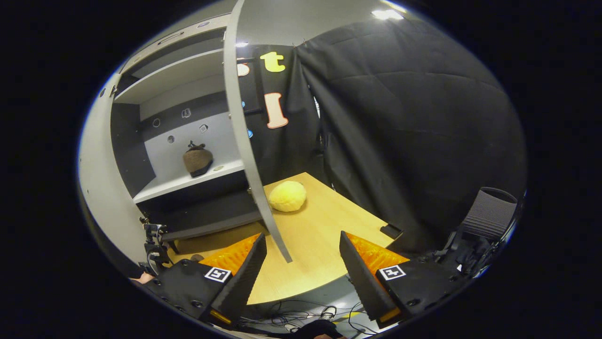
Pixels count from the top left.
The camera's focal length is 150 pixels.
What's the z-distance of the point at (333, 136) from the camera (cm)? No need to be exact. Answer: 110 centimeters
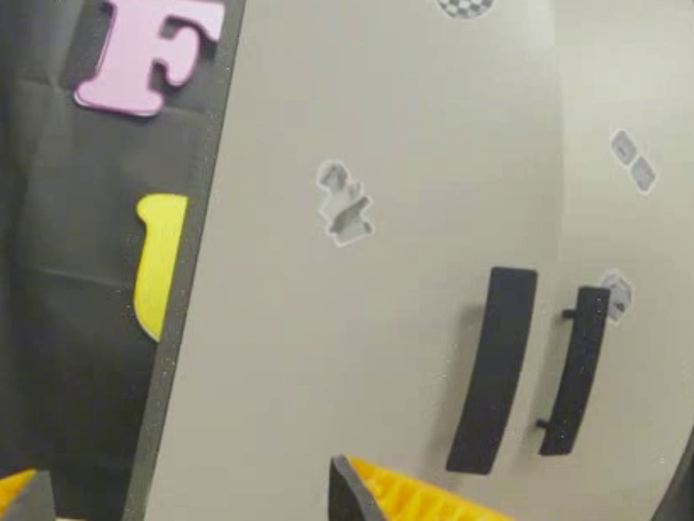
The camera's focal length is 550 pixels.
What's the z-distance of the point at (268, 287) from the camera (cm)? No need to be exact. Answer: 55 centimeters
